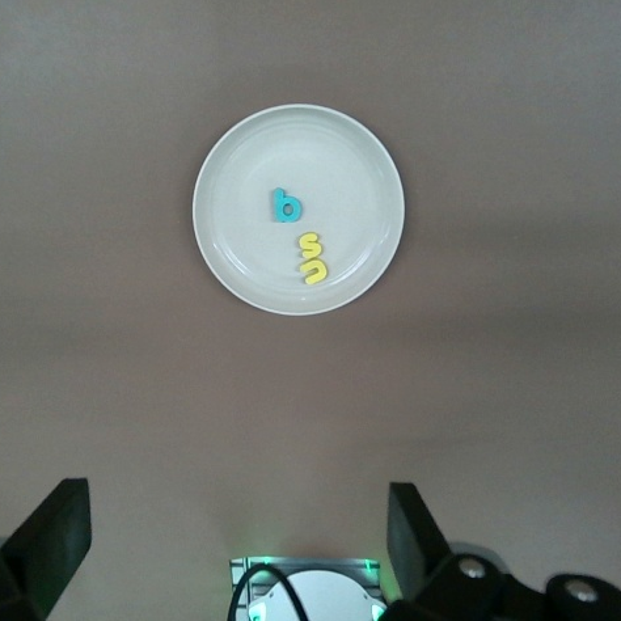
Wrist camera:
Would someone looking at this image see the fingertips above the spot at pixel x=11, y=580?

yes

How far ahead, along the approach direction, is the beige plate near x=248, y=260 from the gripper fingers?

36.0 cm

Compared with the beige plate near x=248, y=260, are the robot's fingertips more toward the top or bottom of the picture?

bottom

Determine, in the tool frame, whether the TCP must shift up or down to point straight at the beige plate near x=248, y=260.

up

